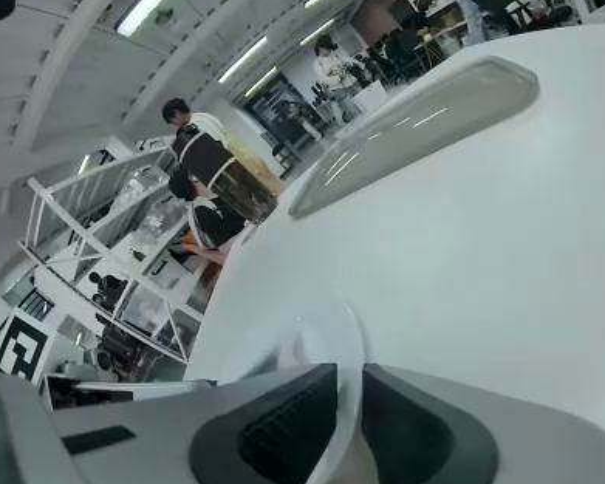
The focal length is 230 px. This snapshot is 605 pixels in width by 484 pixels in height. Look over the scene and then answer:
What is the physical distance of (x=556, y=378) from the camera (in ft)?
0.149

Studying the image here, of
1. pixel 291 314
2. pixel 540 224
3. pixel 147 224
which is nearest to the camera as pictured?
pixel 540 224

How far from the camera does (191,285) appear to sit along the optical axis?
179.6 centimetres

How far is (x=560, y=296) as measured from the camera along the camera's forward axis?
0.192 ft

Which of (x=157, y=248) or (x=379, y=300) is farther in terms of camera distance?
(x=157, y=248)

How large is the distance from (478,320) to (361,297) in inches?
3.14

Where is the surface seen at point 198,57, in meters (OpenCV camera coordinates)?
(-1.887, -3.073, 3.369)

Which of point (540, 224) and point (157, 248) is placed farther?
point (157, 248)

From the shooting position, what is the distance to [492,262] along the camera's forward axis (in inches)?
3.68

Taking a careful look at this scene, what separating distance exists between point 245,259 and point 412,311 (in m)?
0.366

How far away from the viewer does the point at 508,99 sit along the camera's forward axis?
0.483 feet

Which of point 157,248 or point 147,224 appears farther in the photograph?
point 147,224

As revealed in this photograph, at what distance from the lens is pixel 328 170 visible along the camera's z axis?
39.6 cm

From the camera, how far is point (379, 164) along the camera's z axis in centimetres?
25.6

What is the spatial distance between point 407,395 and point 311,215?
272mm

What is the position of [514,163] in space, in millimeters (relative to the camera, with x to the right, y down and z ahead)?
(141, -56, 114)

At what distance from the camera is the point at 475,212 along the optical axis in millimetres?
120

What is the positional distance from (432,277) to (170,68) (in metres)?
4.286

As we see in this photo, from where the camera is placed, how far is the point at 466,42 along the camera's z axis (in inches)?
103.97

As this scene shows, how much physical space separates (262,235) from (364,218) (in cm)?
28.1

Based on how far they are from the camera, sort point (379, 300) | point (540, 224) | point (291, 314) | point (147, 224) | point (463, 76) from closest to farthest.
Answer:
point (540, 224), point (379, 300), point (291, 314), point (463, 76), point (147, 224)

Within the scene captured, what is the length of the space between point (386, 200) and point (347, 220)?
1.88 inches

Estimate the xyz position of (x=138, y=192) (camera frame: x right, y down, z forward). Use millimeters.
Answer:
(-1707, -505, 2254)
